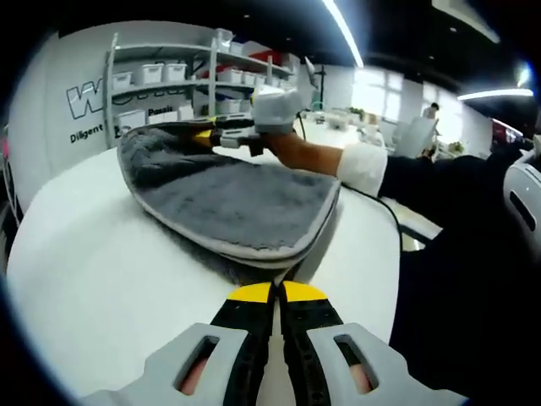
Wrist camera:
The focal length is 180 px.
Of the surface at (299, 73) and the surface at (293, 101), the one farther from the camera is the surface at (299, 73).
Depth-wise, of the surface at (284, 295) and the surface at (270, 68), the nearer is the surface at (284, 295).
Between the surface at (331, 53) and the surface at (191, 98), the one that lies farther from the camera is the surface at (331, 53).
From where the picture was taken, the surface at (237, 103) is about 2.9 m away.
